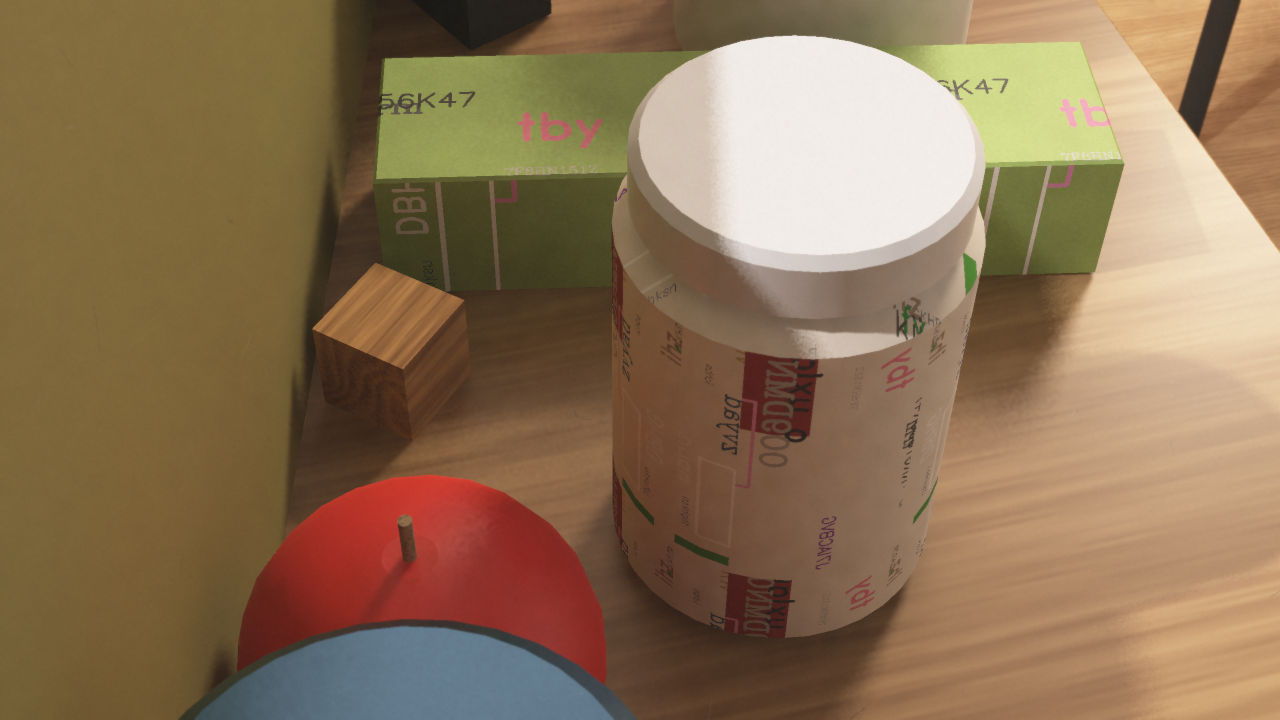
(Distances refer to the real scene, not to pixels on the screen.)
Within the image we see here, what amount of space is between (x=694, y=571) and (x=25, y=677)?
0.16 metres

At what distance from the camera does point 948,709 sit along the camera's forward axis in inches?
14.25

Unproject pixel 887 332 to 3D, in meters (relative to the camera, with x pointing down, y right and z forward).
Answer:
(-0.005, 0.042, 0.307)

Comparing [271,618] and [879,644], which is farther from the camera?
[879,644]

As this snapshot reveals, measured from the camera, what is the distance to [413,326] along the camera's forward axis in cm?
39.9

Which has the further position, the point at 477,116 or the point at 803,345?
the point at 477,116

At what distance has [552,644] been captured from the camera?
311 millimetres

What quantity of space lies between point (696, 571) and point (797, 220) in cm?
8.9

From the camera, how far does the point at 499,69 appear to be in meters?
0.44

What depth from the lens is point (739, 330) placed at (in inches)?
12.05

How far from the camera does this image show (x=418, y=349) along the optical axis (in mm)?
395

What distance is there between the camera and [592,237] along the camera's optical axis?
0.43 m

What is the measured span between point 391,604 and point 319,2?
18.0 cm

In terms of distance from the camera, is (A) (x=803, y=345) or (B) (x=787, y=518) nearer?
(A) (x=803, y=345)

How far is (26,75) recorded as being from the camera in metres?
0.22

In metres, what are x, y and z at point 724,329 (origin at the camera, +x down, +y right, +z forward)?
(-0.005, 0.014, 0.307)

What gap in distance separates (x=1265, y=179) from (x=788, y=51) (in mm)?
1660
